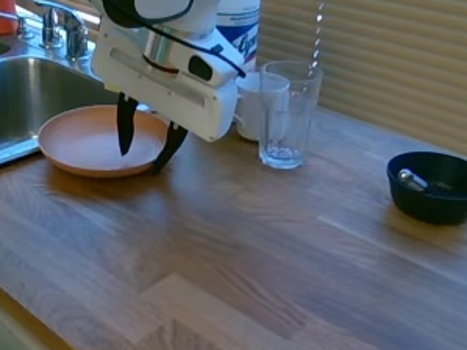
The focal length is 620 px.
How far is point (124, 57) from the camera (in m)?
0.76
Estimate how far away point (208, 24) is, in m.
0.68
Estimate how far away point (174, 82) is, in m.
0.74
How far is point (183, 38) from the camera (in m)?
0.68
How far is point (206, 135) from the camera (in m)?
0.74
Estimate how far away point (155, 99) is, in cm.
76.3
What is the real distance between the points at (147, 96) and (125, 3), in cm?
18.8
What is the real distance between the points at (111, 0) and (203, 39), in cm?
14.1
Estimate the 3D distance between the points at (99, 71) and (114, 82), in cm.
2.6
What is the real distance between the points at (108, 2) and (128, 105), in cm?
22.1
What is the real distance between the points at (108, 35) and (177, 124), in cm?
13.7
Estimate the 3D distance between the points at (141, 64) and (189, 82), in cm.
7.8
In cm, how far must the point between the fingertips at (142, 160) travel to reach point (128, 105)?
8.3
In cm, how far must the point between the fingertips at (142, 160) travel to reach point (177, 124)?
9.7
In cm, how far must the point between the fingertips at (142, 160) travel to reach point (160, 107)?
10.5
